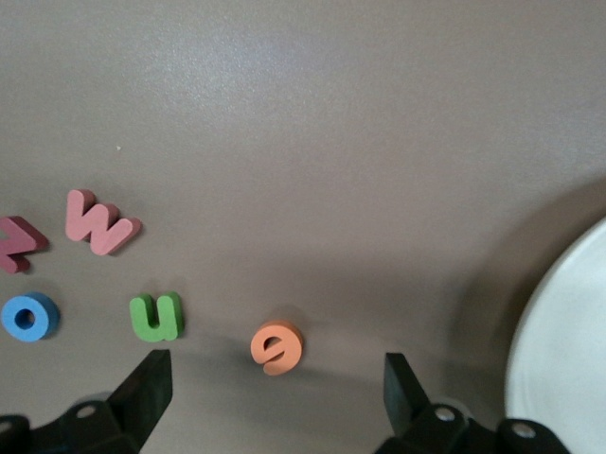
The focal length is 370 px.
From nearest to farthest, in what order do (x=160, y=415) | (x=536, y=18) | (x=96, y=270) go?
(x=160, y=415) < (x=536, y=18) < (x=96, y=270)

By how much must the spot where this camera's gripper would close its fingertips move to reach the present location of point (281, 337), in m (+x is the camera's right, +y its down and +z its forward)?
(-0.001, -0.005, 0.020)

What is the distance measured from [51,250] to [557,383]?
0.266 m

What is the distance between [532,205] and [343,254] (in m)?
0.094

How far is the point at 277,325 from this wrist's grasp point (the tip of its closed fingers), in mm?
23

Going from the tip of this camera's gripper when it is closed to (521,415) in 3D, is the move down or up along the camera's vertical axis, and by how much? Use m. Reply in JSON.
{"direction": "down", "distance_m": 0.029}

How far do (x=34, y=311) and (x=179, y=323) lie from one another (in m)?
0.076

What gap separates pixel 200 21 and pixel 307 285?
13.8 cm

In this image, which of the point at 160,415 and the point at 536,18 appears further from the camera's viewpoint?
the point at 536,18

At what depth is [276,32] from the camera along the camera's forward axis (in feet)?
0.564

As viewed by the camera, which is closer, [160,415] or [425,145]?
[160,415]

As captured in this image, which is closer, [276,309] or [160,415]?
[160,415]

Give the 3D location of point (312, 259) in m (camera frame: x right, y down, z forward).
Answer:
(0.004, 0.016, 0.185)

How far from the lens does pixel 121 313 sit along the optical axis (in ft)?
0.637

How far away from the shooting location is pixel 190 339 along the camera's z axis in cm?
19.4

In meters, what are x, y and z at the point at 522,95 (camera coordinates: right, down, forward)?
(0.101, -0.062, 0.169)

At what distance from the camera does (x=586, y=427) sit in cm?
18.1

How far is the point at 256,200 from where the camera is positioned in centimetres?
18.2

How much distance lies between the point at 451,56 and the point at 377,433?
7.63 inches

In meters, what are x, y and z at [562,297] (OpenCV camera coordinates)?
(0.121, 0.032, 0.170)

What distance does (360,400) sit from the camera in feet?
0.632

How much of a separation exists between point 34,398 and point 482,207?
261mm

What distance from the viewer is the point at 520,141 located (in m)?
0.172

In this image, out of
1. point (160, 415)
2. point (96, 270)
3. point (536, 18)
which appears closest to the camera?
point (160, 415)

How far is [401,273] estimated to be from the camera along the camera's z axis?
0.600 feet

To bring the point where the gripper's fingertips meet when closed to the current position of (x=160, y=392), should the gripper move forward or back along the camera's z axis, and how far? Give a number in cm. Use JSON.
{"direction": "back", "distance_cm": 2.5}

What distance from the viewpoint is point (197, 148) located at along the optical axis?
0.593 feet
